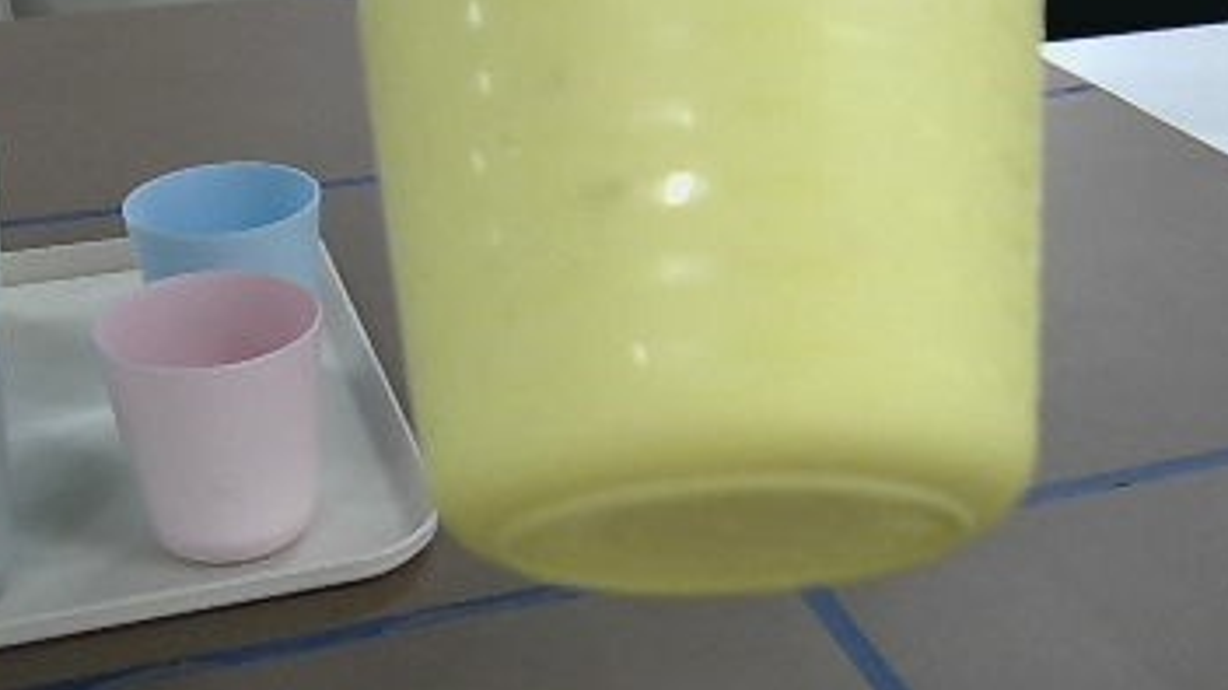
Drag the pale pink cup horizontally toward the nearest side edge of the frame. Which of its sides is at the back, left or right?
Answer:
right
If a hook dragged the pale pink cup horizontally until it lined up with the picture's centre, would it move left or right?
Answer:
right
